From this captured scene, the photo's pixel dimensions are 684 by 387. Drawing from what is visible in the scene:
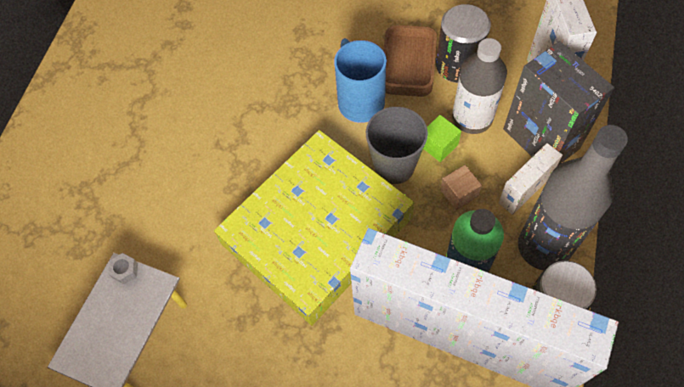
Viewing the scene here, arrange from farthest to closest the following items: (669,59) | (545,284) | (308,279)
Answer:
(669,59) → (308,279) → (545,284)

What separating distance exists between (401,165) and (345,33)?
0.323 m

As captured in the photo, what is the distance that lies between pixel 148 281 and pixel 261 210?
180 mm

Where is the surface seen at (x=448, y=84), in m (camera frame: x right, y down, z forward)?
(0.173, -0.178, 1.078)

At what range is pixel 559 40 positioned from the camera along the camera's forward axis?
941 mm

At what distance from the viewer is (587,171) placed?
28.47 inches

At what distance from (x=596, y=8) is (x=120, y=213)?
857mm

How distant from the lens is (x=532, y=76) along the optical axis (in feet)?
2.916

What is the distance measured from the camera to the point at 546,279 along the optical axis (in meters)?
0.778

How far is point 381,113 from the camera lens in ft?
3.096

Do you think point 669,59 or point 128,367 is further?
point 669,59

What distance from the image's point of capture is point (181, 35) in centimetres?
114.9

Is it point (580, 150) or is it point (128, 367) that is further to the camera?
point (580, 150)

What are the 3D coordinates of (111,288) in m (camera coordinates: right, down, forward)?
(-0.299, 0.123, 0.858)

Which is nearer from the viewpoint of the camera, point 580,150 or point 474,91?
point 474,91

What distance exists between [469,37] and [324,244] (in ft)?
1.239

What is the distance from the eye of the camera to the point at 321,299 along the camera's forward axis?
870mm

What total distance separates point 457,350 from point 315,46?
1.845 ft

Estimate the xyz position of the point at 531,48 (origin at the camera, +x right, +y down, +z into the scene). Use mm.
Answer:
(304, -233, 1062)

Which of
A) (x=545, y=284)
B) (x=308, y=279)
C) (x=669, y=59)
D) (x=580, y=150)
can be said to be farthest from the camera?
(x=669, y=59)

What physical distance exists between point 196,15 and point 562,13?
0.619 metres

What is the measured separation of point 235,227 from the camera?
3.023ft

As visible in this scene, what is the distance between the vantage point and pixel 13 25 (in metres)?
2.133
